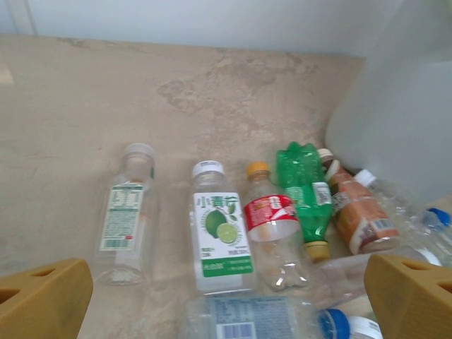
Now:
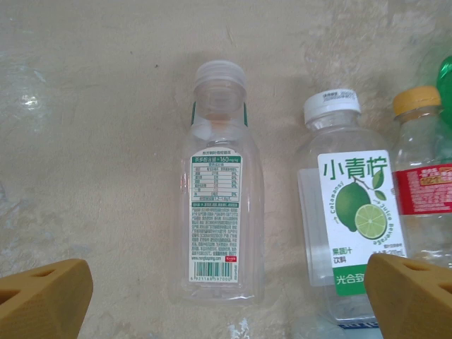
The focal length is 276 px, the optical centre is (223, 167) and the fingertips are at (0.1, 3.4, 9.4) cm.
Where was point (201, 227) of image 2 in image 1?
[112, 221]
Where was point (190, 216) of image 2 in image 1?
[106, 216]
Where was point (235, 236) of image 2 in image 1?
[133, 226]
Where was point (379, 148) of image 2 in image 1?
[232, 191]
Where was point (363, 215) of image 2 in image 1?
[222, 229]
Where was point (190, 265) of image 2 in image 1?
[102, 241]
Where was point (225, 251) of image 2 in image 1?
[126, 233]
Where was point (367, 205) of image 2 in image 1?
[225, 223]
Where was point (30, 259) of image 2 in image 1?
out of view
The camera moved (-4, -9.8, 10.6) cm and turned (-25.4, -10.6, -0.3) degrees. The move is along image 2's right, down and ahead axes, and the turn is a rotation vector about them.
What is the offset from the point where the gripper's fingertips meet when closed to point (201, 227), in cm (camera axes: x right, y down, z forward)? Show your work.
In image 1: (112, 221)
Lens distortion: small
Corrected for the turn = (112, 221) rotated by (25.4, 10.6, 0.3) degrees = (168, 96)
Parallax in y = 96 − 227 = -131 px
Pixels from centre = 96 − 167 = -71 px
Depth = (focal length × move down − pixels from centre × move ahead) / parallax = (276 × (-9.8) − (-71) × 10.6) / (-131) = (-2704.8 − (-752.6)) / (-131) = -1952.2 / (-131) = 14.9 cm
Right of the camera = (x − centre x) × depth / focal length = (201 − 223) × 14.9 / 276 = -1.2 cm
Down from the camera = (y − centre y) × depth / focal length = (227 − 167) × 14.9 / 276 = 3.2 cm
From the fingertips = (right, down, depth) − fingertips = (-1.2, 3.2, 14.9) − (0.1, 3.4, 9.4) = (-1.3, -0.2, 5.5) cm
Between the fingers? no
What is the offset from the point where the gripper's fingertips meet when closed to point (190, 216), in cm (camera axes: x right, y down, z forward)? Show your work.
In image 1: (106, 216)
Lens distortion: small
Corrected for the turn = (106, 216) rotated by (25.4, 10.6, 0.3) degrees = (161, 91)
Parallax in y = 91 − 216 = -125 px
Pixels from centre = 91 − 167 = -76 px
Depth = (focal length × move down − pixels from centre × move ahead) / parallax = (276 × (-9.8) − (-76) × 10.6) / (-125) = (-2704.8 − (-805.6)) / (-125) = -1899.2 / (-125) = 15.2 cm
Right of the camera = (x − centre x) × depth / focal length = (190 − 223) × 15.2 / 276 = -1.8 cm
Down from the camera = (y − centre y) × depth / focal length = (216 − 167) × 15.2 / 276 = 2.7 cm
From the fingertips = (right, down, depth) − fingertips = (-1.8, 2.7, 15.2) − (0.1, 3.4, 9.4) = (-1.9, -0.7, 5.8) cm
Between the fingers? no
